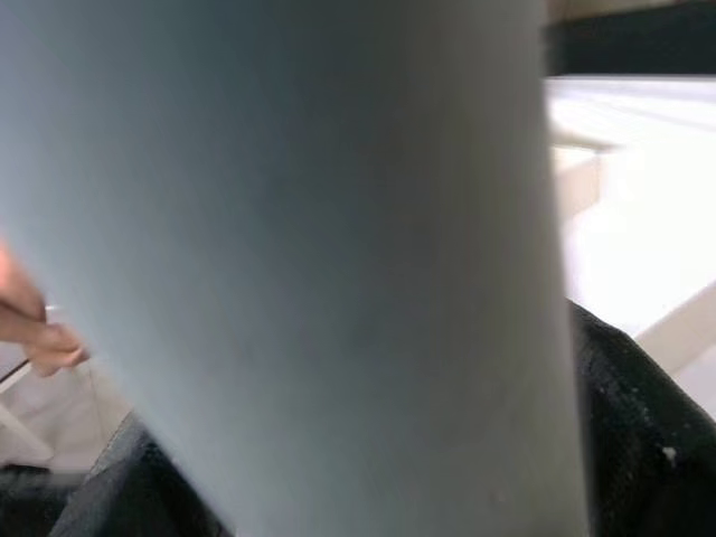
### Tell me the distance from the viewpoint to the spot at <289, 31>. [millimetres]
Its depth is about 38 mm.

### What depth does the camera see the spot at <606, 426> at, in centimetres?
Somewhere near 6.3 cm.

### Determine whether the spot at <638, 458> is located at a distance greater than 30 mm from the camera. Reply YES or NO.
YES

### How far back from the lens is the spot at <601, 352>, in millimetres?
It's about 64 mm away.

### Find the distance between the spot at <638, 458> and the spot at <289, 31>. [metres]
I'd say 0.066 m.

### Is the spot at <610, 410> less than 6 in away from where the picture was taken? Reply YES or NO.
YES

